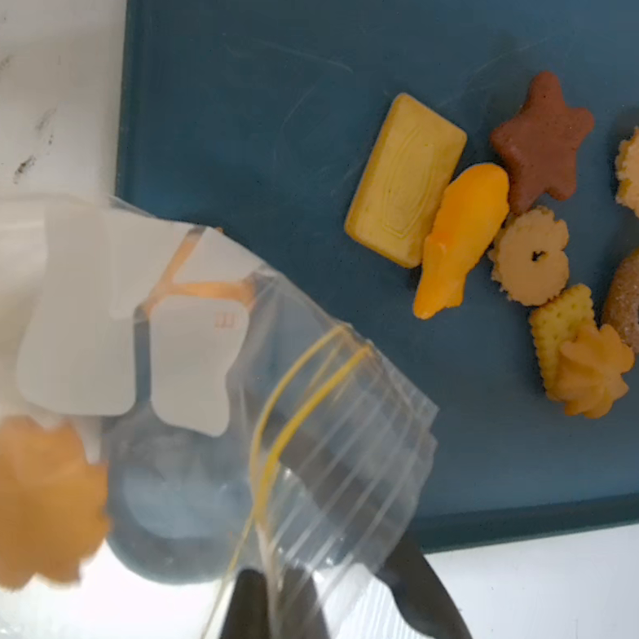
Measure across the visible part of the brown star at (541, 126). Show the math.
Actual span: about 4.7 cm
Endpoints: (529, 86), (562, 198)
Span in the image = sqrt((562 - 529)^2 + (198 - 86)^2) = 117 px
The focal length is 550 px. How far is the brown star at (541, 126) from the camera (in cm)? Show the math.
Distance from the camera = focal length * actual span / span in the image = 550 * 4.7 / 117 = 22.1 cm
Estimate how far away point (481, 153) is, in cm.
23.2
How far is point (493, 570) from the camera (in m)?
0.275
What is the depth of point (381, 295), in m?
0.225
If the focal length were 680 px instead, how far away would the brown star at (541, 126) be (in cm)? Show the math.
Distance from the camera = focal length * actual span / span in the image = 680 * 4.7 / 117 = 27.3 cm
